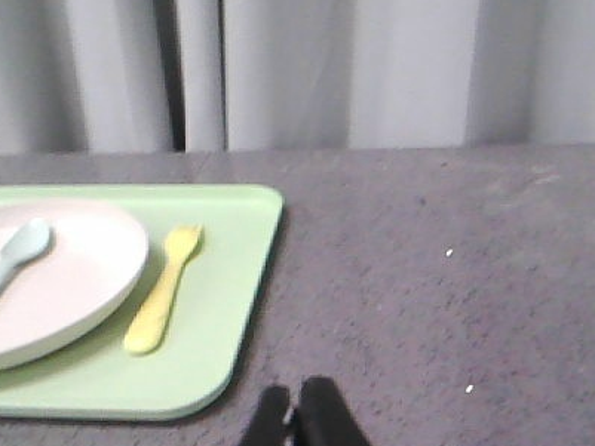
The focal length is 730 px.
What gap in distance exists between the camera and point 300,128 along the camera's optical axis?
71.8cm

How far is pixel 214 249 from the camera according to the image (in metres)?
0.54

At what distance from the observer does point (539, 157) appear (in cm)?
65.3

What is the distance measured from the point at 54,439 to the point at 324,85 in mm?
424

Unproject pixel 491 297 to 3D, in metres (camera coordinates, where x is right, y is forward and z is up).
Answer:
(0.125, 0.472, -0.048)

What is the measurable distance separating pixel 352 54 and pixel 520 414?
1.307 ft

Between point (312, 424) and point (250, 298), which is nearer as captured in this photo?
point (312, 424)

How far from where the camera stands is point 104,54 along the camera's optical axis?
0.69 meters

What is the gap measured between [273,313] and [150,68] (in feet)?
1.09

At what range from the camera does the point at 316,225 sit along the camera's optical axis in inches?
22.43

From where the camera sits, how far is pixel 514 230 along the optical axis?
0.54 metres

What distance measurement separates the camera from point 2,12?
0.70 metres

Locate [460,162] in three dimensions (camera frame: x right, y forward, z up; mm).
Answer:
(146, 655, 54)

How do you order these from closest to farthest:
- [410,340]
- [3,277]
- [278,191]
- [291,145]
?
[410,340] < [3,277] < [278,191] < [291,145]

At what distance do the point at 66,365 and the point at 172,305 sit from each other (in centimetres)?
7.9

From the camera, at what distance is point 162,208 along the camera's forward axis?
609 millimetres

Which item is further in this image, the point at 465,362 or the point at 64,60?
the point at 64,60

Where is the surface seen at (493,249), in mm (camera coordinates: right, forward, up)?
(139, 521, -19)

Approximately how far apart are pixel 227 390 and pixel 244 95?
35.8 cm

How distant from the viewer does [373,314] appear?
46.3 cm

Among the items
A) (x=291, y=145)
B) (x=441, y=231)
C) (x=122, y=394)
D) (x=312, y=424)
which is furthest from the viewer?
(x=291, y=145)

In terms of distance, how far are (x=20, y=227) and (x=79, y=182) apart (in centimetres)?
11.0

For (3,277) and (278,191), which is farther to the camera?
(278,191)
